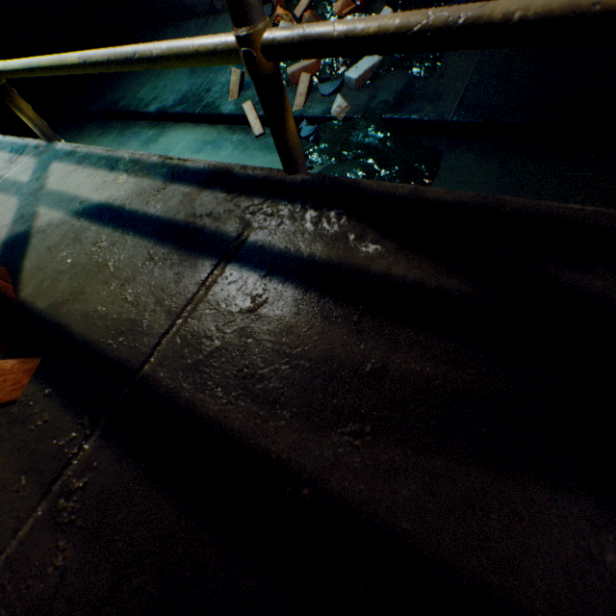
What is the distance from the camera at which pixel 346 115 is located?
97.2 inches

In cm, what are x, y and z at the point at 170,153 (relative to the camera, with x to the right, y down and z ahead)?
(-140, -157, 314)

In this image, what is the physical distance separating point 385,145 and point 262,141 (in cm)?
117

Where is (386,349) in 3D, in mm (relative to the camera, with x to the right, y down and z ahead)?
(122, 65, 478)

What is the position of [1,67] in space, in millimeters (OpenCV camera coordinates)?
(-1009, -790, 1014)

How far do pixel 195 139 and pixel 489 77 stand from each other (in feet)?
8.64

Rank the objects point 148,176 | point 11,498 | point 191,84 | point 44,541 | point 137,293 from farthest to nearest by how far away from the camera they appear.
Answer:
1. point 191,84
2. point 148,176
3. point 137,293
4. point 11,498
5. point 44,541

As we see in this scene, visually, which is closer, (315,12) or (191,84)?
(315,12)

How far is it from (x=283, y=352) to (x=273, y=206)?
38 cm

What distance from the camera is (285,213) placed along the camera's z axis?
70 cm

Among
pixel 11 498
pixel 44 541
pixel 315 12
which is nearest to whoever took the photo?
pixel 44 541

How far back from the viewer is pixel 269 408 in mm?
476

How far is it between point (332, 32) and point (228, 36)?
226mm

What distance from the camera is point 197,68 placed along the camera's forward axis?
143 inches

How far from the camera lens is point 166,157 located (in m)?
0.99

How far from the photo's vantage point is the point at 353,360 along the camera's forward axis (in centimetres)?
48

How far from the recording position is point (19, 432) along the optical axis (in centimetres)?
57

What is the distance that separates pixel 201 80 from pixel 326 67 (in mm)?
1655

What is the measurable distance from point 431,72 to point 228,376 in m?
2.90

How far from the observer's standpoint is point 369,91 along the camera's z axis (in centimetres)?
253

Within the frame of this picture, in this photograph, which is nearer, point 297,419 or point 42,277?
point 297,419

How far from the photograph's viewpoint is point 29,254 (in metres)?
0.88

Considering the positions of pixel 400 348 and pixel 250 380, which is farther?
pixel 250 380
